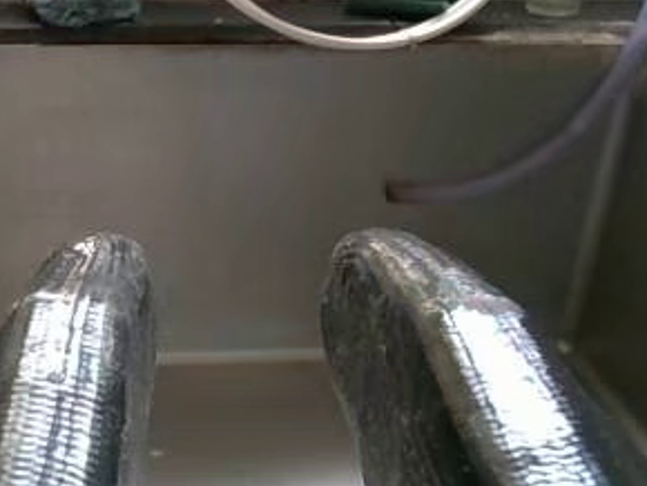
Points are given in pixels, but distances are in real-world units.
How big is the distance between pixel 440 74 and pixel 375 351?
1.584 ft

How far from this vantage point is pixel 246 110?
53.3cm

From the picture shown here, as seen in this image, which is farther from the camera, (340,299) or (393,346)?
(340,299)

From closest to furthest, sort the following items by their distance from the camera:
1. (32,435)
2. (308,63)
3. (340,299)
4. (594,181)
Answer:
1. (32,435)
2. (340,299)
3. (308,63)
4. (594,181)

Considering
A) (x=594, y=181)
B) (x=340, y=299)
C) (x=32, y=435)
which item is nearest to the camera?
(x=32, y=435)

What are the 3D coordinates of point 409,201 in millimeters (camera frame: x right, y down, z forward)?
(53, -27, 581)

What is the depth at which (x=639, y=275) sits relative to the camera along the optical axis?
0.573 m

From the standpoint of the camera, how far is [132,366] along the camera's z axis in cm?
7.3

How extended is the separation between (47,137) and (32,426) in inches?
18.88

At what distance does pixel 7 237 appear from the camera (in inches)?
20.95

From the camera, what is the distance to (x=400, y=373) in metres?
0.079

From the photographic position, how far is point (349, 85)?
0.542 metres

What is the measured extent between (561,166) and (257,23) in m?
0.219

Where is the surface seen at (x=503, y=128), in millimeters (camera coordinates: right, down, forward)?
(110, -73, 576)

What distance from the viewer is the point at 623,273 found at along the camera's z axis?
0.587 metres

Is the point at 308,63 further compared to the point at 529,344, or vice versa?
the point at 308,63

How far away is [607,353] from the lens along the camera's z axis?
1.999ft

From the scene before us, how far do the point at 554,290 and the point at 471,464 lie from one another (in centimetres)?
59.0

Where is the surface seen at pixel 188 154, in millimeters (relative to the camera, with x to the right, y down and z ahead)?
(-83, -54, 536)

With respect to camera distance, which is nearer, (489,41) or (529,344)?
(529,344)

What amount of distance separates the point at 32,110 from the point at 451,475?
0.482 m

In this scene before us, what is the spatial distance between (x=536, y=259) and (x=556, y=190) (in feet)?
0.166

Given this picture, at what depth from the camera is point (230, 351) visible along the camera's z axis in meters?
0.597
